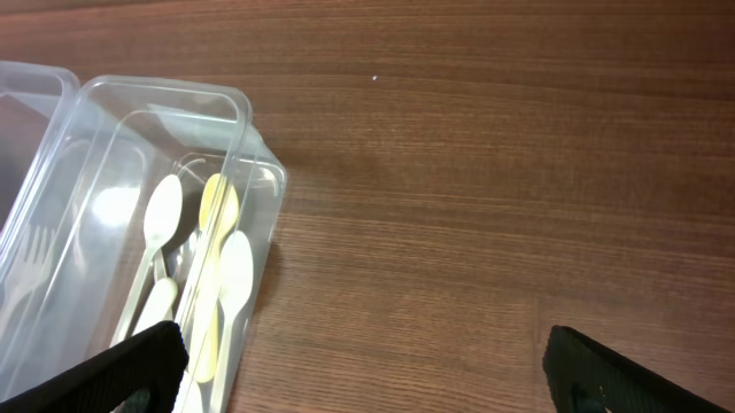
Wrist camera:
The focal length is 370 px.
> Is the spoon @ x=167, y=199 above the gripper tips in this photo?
yes
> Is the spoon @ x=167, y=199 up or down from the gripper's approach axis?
down
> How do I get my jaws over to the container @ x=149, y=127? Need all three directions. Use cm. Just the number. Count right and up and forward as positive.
(-17.3, 0.4, 22.2)
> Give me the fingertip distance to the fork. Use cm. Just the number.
27.7
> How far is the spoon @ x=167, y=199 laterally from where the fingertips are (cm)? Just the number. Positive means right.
-16.3
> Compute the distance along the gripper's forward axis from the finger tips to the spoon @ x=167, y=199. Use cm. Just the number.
20.6
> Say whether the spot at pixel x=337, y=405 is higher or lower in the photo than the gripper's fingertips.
lower
